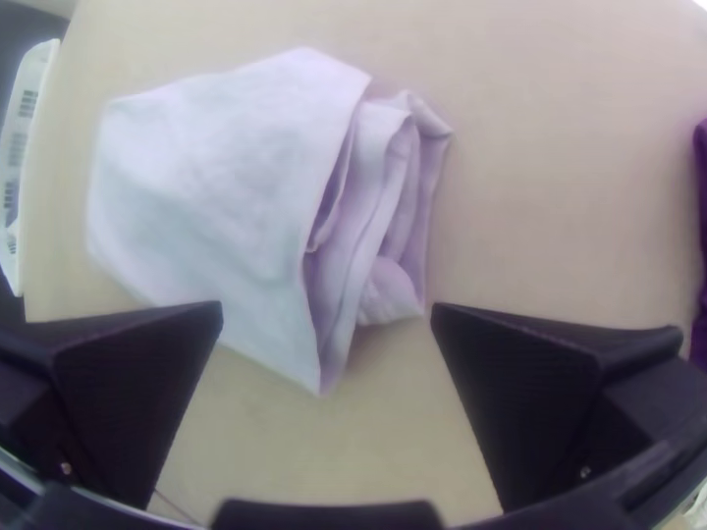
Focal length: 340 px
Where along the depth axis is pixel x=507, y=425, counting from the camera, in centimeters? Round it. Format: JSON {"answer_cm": 7}
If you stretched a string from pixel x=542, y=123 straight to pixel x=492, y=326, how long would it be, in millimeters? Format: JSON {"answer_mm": 166}
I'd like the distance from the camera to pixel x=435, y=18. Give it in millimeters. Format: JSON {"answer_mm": 181}
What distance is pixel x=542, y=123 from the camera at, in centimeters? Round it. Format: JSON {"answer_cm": 17}
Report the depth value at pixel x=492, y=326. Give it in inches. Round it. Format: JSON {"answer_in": 3}
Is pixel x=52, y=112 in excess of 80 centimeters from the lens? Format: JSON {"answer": false}
